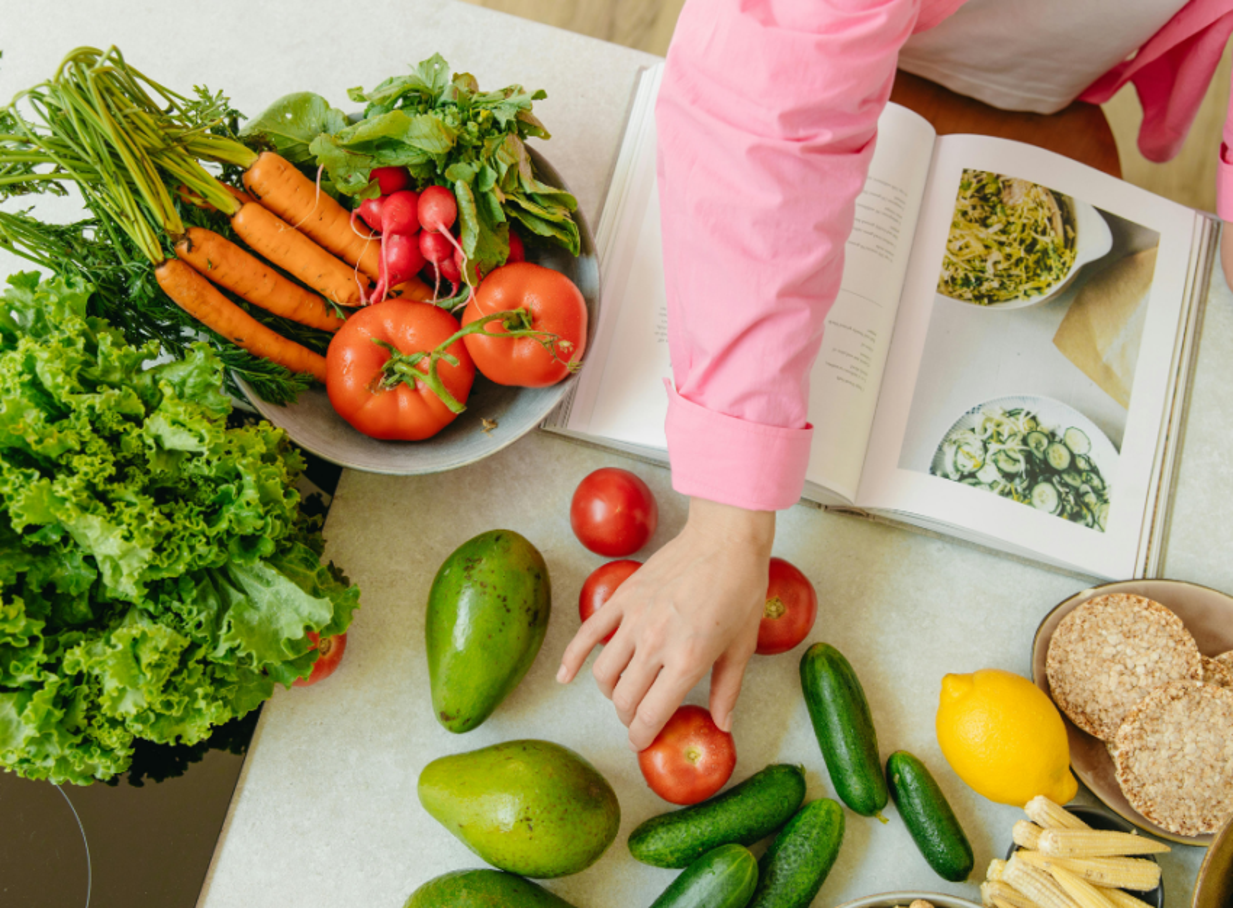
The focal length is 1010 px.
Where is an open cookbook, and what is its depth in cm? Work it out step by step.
Position in the image: (958, 345)
Opposite edges: (604, 287), (1184, 380)
Size in pixels = sqrt((1184 - 604)^2 + (380 - 287)^2) = 587 px
Actual size: about 40.4 cm
Distance = focal length * actual size / size in pixels = 1010 * 40.4 / 587 = 69.5 cm
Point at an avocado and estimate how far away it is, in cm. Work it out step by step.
Position in the image: (485, 625)
Opposite edges: (454, 731), (511, 530)
Size in pixels = sqrt((511 - 454)^2 + (731 - 530)^2) = 209 px
Actual size: about 12.6 cm
Distance = focal length * actual size / size in pixels = 1010 * 12.6 / 209 = 60.9 cm
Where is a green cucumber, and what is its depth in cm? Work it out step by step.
Position in the image: (721, 818)
Opposite edges: (634, 856), (804, 783)
Size in pixels = sqrt((804 - 634)^2 + (856 - 783)^2) = 185 px
Actual size: about 11.1 cm
Distance = focal length * actual size / size in pixels = 1010 * 11.1 / 185 = 60.6 cm
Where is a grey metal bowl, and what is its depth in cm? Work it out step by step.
Position in the image: (480, 401)
Opposite edges: (341, 464), (596, 293)
Size in pixels = sqrt((596 - 341)^2 + (464 - 293)^2) = 307 px
Actual size: about 18.6 cm
Distance = focal length * actual size / size in pixels = 1010 * 18.6 / 307 = 61.2 cm
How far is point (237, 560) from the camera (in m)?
0.514
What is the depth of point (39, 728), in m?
0.483
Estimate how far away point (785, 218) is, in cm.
56.2
